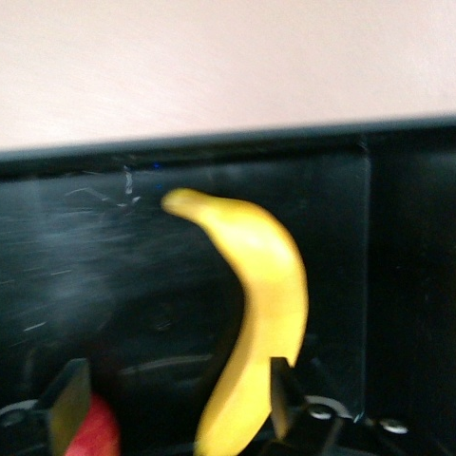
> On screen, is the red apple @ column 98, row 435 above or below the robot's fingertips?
Below
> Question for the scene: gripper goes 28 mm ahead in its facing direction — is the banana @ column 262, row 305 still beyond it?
Yep
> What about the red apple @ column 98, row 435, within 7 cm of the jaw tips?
Nope
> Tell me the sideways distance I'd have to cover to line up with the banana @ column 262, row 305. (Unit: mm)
Right by 46 mm
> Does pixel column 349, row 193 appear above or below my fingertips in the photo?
Above
